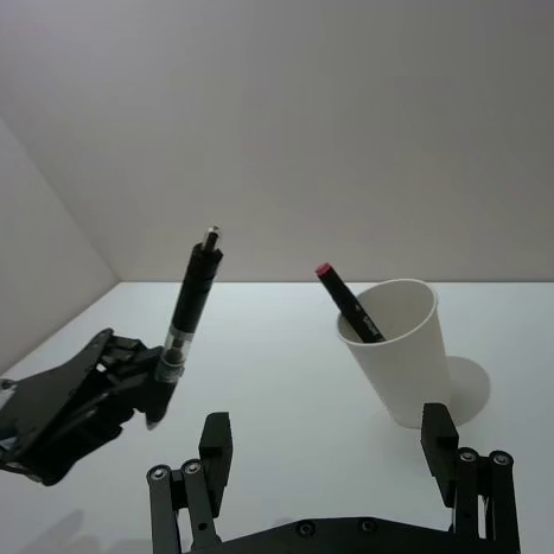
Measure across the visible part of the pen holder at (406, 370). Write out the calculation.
Physical span: about 12.2 cm
Edge pixels: (370, 288), (445, 403)
Apparent span = sqrt((445 - 370)^2 + (403 - 288)^2) = 137 px
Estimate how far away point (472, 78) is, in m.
0.42
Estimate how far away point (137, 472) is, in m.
0.53
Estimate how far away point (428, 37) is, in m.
0.42
